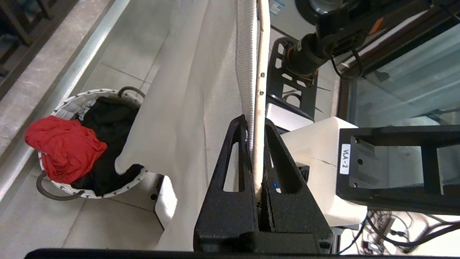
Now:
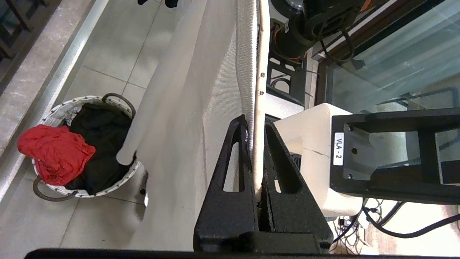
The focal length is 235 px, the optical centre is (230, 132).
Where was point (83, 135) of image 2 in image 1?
[95, 130]
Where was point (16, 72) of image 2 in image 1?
[32, 60]
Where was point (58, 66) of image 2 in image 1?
[73, 59]
